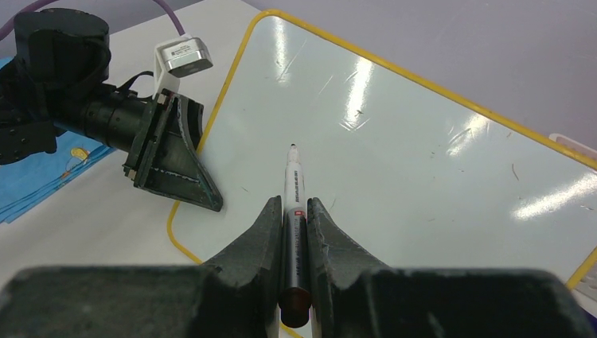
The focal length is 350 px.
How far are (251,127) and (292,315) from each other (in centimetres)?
26.6

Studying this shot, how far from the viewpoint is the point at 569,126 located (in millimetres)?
569

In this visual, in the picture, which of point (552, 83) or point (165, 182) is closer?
point (165, 182)

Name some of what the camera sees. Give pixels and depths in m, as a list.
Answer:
- black-and-white marker (293,186): 0.160 m

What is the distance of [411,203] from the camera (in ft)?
0.980

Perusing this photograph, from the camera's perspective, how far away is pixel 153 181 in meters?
0.342

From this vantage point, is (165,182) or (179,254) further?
(179,254)

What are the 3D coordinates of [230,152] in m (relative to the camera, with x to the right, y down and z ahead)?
(-0.070, -0.017, 0.356)

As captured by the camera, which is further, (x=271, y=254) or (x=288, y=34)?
(x=288, y=34)

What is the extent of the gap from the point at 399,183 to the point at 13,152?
1.141 ft

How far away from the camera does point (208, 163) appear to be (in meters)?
0.366

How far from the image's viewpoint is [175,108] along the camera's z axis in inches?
13.27

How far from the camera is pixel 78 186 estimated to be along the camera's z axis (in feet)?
1.511

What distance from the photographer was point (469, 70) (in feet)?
2.018

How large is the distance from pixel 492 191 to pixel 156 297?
0.294m

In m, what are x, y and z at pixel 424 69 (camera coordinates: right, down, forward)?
(0.246, -0.194, 0.665)

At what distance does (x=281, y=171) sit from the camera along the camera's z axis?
34.0cm

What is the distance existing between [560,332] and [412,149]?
27.4 cm
